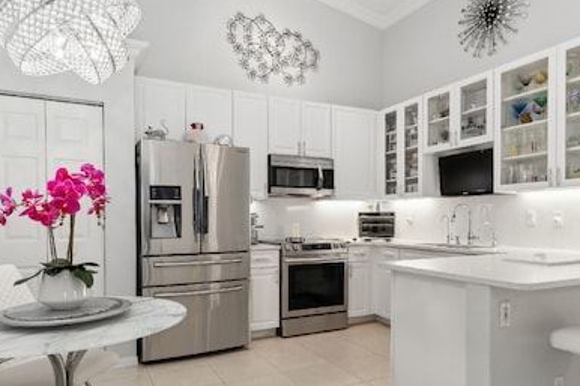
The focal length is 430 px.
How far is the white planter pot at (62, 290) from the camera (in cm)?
173.9
